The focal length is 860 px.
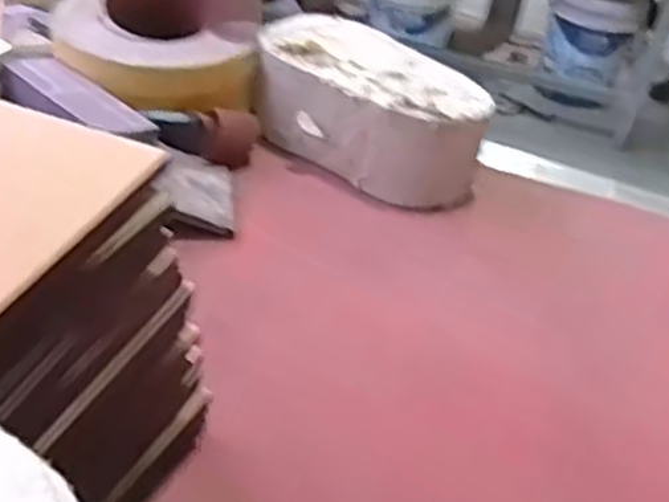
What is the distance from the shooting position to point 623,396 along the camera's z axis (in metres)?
0.804

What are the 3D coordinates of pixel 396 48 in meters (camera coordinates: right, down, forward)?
(0.074, -0.243, 1.037)

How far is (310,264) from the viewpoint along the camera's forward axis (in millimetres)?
883

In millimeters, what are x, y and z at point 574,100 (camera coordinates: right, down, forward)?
(739, -467, 2698)

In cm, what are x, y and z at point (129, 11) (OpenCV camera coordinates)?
(-24.6, -28.7, 101.8)

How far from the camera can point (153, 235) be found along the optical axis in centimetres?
50.8

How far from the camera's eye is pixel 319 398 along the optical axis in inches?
31.44

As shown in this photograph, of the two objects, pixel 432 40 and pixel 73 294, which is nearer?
pixel 73 294

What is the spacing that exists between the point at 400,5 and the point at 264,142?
1.628 m

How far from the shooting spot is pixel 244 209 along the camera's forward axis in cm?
91.2

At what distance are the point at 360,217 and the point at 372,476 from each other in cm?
29.3

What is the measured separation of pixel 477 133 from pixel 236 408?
403 mm

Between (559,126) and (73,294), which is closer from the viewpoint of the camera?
(73,294)

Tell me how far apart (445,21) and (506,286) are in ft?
5.668

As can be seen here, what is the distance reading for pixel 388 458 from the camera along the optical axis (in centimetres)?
78.7

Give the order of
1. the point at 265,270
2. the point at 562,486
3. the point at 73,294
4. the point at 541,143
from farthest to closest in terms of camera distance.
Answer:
the point at 541,143 > the point at 265,270 > the point at 562,486 > the point at 73,294

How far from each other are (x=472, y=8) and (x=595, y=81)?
17.17 inches

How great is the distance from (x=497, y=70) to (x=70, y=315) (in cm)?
229.4

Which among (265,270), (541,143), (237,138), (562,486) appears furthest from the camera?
(541,143)

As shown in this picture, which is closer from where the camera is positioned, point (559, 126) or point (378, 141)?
point (378, 141)

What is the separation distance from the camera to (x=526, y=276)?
2.948ft

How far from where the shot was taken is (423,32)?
248.8 centimetres

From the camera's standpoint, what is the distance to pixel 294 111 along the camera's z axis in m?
0.971
